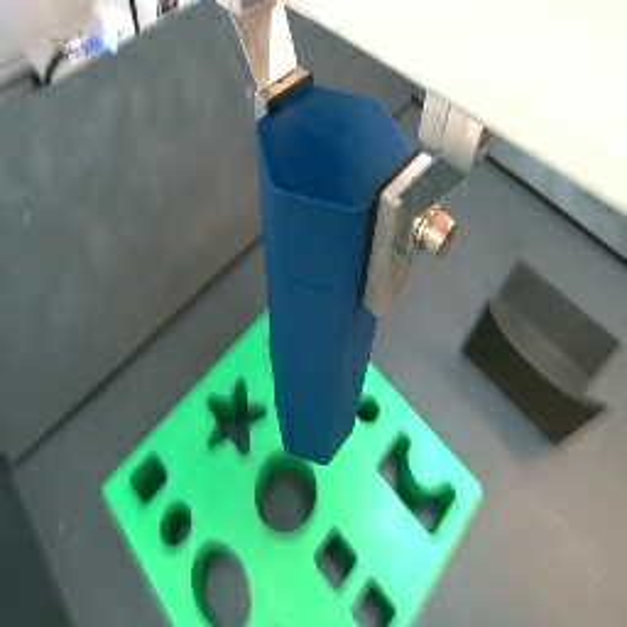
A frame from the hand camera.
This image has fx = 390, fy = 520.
1. Need depth of point (86, 368) from the camera. Tell me briefly.
About 39.9 centimetres.
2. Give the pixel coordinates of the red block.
I can't spot any red block.
3. How far do you reckon point (145, 209) is from the green board @ (192, 449)? Tell me briefly.
roughly 19.5 centimetres
4. How far is point (172, 219) from where the picture was taken? Tell me briefly.
Roughly 41.9 centimetres.
